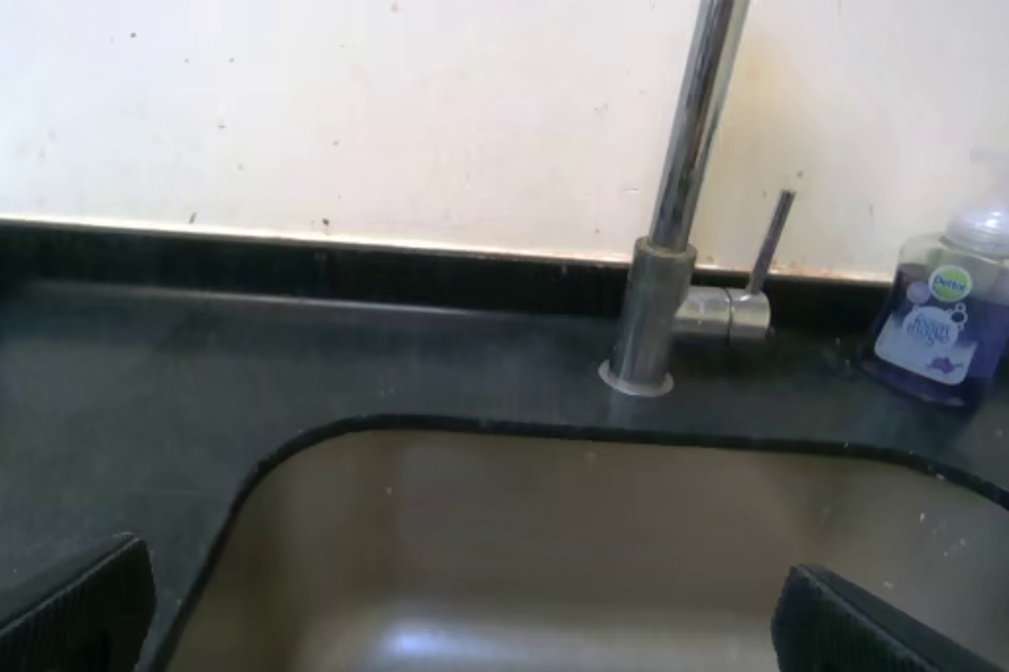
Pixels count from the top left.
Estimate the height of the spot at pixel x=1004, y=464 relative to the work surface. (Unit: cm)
0.0
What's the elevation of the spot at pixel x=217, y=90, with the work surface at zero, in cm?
14.0
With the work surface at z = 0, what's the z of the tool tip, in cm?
14.9
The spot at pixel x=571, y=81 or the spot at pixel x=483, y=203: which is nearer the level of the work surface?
spot at pixel x=483, y=203
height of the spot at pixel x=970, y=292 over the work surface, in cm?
6.9
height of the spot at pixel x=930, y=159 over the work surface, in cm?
12.9
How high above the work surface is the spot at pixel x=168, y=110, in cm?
12.5
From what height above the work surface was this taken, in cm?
23.0
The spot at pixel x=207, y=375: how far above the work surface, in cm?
0.0
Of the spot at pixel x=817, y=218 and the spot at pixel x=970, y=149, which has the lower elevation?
spot at pixel x=817, y=218
